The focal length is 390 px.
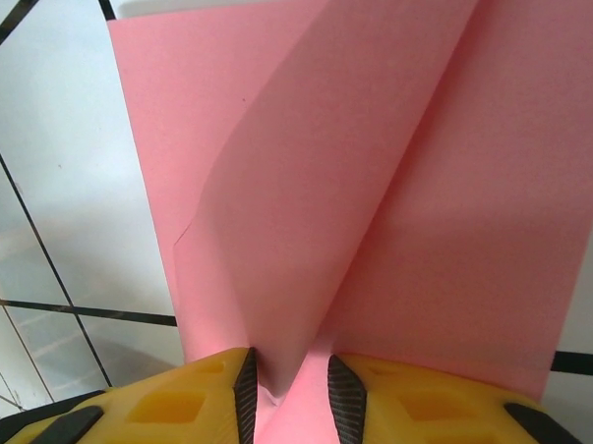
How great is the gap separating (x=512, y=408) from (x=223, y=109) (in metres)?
0.072

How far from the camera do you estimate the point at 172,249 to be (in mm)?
102

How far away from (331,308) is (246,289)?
0.023 metres

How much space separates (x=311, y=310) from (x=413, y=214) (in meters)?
0.033

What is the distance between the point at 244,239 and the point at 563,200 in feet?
0.193

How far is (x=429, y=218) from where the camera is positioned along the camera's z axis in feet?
0.202

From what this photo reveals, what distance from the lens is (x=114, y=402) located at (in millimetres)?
65

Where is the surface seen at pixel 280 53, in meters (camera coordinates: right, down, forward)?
(-0.003, -0.028, 0.064)

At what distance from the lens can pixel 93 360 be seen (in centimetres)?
16.8

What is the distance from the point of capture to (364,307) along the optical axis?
75mm

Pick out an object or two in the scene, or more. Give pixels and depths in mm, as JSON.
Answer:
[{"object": "folded salmon-pink paper sheet", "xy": [373, 208], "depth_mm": 66}]

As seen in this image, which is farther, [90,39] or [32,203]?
[32,203]

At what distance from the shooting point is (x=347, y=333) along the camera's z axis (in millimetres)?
80

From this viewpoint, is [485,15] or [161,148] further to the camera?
[161,148]

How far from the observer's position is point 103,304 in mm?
140

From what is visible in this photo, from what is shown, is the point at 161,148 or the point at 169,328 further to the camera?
the point at 169,328

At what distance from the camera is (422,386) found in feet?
0.231

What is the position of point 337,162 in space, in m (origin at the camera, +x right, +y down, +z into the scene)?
(0.007, -0.010, 0.067)
